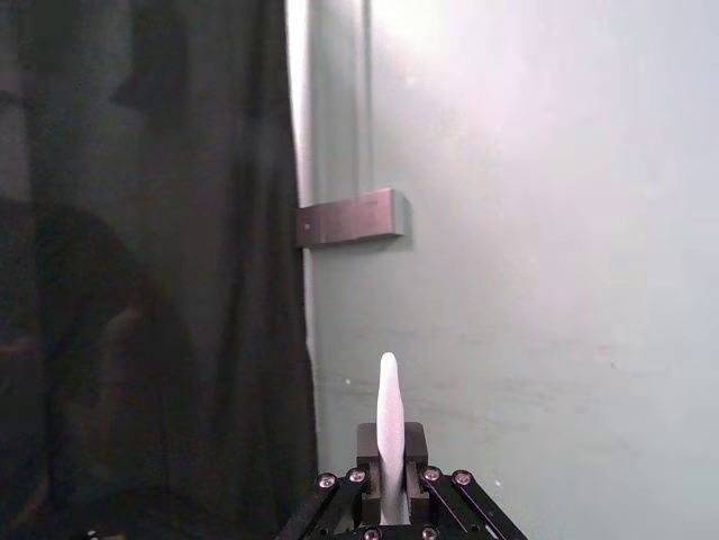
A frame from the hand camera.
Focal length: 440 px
- the dark curtain near (147, 282) distance from lens (inches): 34.5
- larger camera distance the spot at pixel (382, 241) or the handle near (390, 420): spot at pixel (382, 241)
- the handle near (390, 420) → the dark curtain near (147, 282) length (inches): 33.4
- distance camera to the spot at pixel (624, 46) (inches): 25.4
- the spot at pixel (427, 32) depth value (inches): 33.3
